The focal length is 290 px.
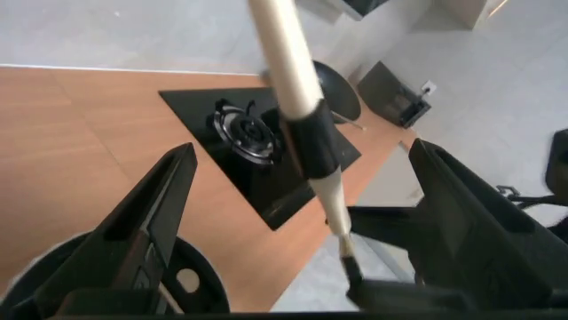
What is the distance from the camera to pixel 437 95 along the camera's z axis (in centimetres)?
154.9

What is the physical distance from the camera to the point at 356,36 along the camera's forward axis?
1429mm

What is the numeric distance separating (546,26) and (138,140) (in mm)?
1699

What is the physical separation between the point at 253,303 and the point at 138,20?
0.588 m

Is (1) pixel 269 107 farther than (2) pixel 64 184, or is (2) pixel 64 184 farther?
(1) pixel 269 107

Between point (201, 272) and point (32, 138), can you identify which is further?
point (32, 138)

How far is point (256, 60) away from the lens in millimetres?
999

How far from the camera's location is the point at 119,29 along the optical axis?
57.0 centimetres

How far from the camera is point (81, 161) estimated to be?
1.375 ft

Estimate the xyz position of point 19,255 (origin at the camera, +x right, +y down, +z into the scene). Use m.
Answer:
(-0.284, 0.100, 0.304)

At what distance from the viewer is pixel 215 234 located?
19.21 inches

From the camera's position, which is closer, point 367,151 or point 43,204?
point 43,204

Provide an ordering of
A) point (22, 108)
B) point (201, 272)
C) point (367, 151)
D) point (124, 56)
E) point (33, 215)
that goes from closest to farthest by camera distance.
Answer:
1. point (201, 272)
2. point (33, 215)
3. point (22, 108)
4. point (124, 56)
5. point (367, 151)

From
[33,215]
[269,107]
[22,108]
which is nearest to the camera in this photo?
[33,215]

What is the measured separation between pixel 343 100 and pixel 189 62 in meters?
0.678

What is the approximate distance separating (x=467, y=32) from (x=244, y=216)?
1621mm

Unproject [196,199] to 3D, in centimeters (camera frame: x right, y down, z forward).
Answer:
(-15.3, 6.5, 50.9)

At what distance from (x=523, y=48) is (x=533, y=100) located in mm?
249

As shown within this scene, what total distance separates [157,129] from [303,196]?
1.262ft

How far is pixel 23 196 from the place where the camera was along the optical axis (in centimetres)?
34.2

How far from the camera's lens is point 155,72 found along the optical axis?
69.1 centimetres

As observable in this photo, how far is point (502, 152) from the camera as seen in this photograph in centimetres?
144.1

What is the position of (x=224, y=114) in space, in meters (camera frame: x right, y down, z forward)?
(-0.147, -0.122, 0.720)
